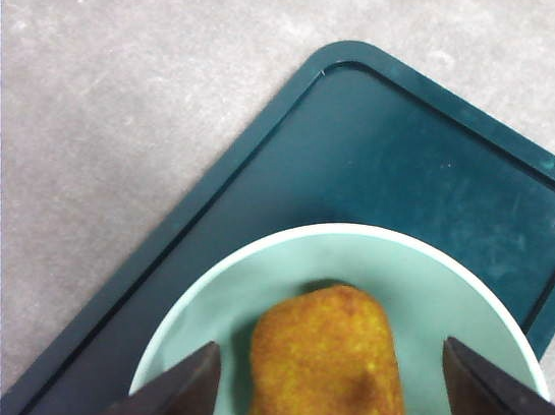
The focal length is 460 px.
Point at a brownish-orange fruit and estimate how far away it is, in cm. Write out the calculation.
Location: (327, 413)
Edge pixels: (254, 385), (399, 385)
Size in the image = 399 − 254 = 145 px
Actual size ≈ 4.8 cm
Depth = focal length × actual size / size in the image = 460 × 4.8 / 145 = 15.2 cm
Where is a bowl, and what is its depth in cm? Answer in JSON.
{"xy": [433, 299], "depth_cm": 16.1}
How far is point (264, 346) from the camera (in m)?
0.155
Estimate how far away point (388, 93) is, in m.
0.233
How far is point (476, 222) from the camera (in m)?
0.212
